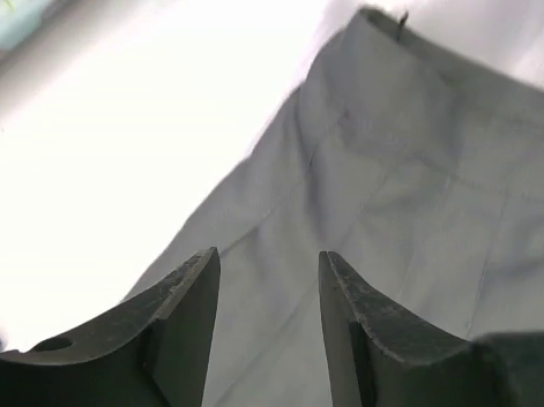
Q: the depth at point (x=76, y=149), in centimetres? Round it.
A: 28 centimetres
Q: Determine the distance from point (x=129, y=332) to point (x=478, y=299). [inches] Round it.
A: 9 inches
